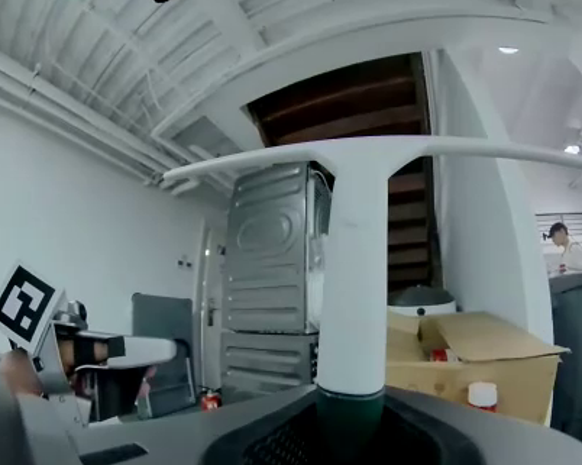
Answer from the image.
The range from the camera to the surface at [181, 251] is 2.44 metres.
The range from the camera to the surface at [542, 170] is 2.89 metres.
The real-world distance between the surface at [181, 251] and the surface at [542, 170] is approximately 6.91 metres.
In this image, the depth of the surface at [278, 225] is roughly 1.03 metres.
The z-distance from the camera to the surface at [314, 346] is 0.79 metres.
